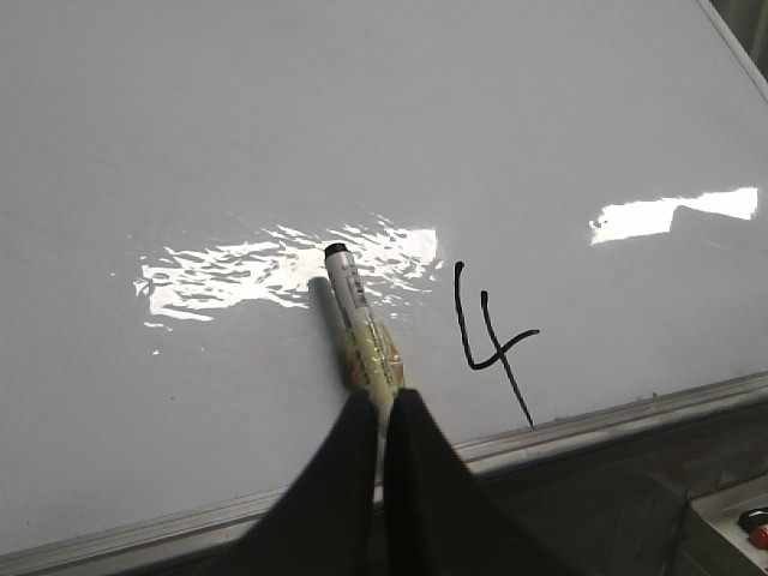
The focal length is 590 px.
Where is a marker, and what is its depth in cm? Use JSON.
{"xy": [375, 363], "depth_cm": 29.9}
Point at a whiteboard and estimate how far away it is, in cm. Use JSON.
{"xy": [571, 149], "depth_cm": 45.9}
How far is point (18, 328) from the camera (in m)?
0.272
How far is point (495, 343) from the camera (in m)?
0.354
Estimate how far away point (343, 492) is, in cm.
7.6
